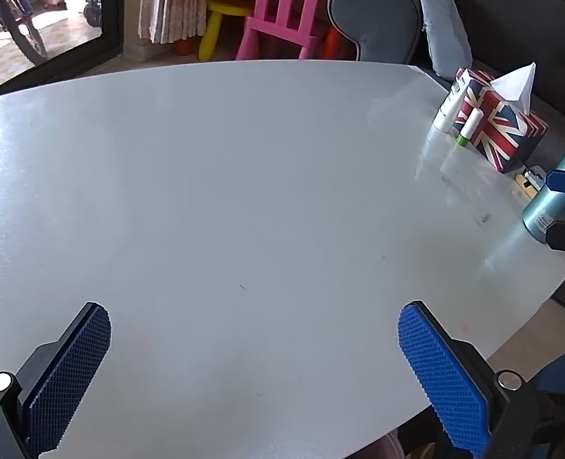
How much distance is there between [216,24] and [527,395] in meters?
1.569

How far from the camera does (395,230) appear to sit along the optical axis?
1.154 ft

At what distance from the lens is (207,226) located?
1.000 feet

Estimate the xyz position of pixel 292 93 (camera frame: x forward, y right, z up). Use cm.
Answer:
(48.4, 1.7, 20.0)

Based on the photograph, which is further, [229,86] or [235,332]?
[229,86]

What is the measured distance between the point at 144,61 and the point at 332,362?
5.003 ft

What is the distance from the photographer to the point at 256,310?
266 mm

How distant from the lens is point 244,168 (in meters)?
0.362

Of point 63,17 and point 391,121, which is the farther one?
point 63,17

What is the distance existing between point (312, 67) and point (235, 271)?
1.419 ft

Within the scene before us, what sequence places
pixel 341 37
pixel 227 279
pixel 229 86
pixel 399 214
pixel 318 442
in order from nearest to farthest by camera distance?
pixel 318 442
pixel 227 279
pixel 399 214
pixel 229 86
pixel 341 37

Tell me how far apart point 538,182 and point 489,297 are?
11.06 inches

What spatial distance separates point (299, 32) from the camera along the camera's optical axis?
1100 mm

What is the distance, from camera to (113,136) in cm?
35.3

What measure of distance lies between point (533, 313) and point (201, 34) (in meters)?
1.501

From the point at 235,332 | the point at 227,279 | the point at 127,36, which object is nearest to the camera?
the point at 235,332

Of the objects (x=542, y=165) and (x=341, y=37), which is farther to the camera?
(x=341, y=37)

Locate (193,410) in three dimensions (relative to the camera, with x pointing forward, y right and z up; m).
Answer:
(0.207, -0.058, -0.124)

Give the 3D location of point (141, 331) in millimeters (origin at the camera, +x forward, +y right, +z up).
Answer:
(232, -102, -76)

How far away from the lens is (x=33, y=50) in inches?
39.12

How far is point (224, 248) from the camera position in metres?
0.294

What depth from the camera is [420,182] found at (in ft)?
1.363

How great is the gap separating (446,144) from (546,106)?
3.058ft
